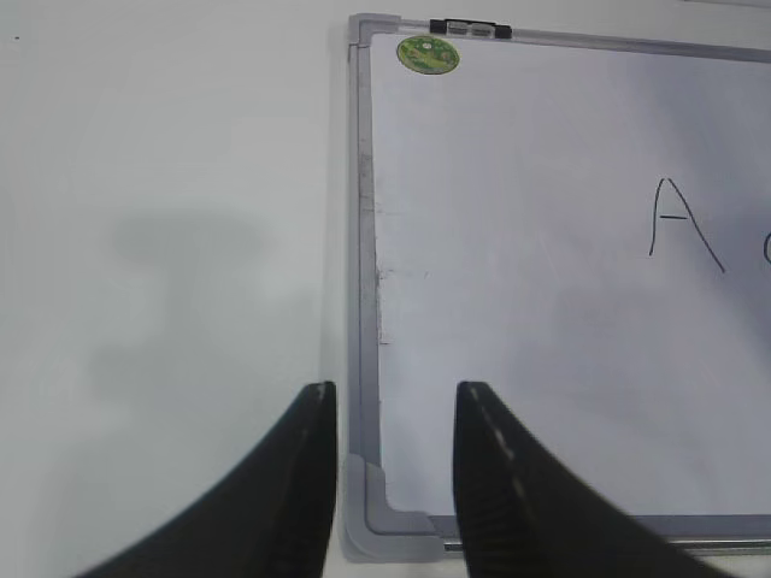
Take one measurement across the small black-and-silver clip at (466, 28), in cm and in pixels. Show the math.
Real size ≈ 7.1 cm
Edges: (429, 25), (511, 32)
Size in the image = √((511 − 429)² + (32 − 25)²) = 82 px
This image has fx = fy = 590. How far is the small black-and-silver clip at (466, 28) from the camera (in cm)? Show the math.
Depth = focal length × real size / size in the image = 590 × 7.1 / 82 = 51.1 cm
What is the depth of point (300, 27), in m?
0.483
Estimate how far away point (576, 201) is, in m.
0.401
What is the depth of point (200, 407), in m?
0.292
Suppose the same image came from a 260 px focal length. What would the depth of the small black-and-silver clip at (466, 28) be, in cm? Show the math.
Depth = focal length × real size / size in the image = 260 × 7.1 / 82 = 22.5 cm
